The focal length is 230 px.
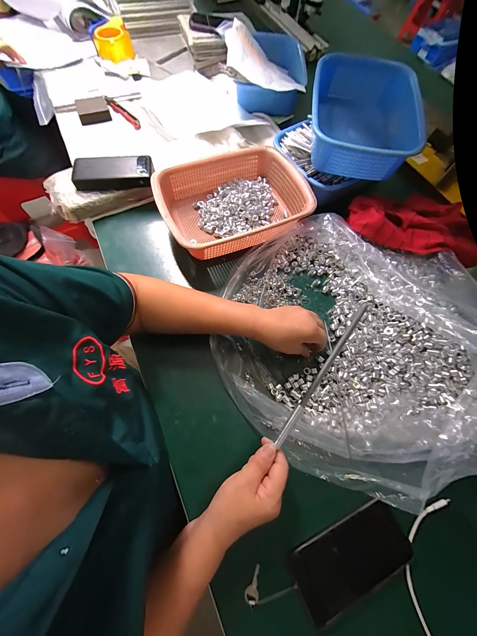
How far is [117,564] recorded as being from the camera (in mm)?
177

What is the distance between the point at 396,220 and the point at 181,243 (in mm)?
428

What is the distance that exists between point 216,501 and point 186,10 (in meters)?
1.347

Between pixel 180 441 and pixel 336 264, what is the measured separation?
433 mm

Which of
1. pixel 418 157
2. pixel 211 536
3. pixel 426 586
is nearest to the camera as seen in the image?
pixel 211 536

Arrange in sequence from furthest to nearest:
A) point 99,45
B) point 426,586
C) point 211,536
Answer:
1. point 99,45
2. point 426,586
3. point 211,536

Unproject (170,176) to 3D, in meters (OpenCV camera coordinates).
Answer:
(-0.139, -0.289, 0.472)

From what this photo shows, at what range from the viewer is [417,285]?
426 millimetres

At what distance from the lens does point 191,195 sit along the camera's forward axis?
0.521 meters

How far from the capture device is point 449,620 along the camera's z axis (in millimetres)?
328

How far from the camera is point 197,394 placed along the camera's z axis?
0.378 meters

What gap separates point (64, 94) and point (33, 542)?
97.3 cm

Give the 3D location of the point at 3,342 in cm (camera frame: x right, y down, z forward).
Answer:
(-16.1, 1.7, 15.8)

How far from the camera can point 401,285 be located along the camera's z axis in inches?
16.87

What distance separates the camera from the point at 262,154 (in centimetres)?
51.0

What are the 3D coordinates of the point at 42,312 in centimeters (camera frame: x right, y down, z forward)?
(-16.4, -0.5, 19.3)

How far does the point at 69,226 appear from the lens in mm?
1108

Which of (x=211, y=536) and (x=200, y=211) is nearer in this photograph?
(x=211, y=536)

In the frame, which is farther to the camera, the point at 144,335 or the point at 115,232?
the point at 115,232

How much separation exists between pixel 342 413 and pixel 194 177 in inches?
21.22

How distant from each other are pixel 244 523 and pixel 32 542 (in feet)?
0.665

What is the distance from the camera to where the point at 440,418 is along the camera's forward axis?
0.342 m

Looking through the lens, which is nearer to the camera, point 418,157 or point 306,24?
point 418,157
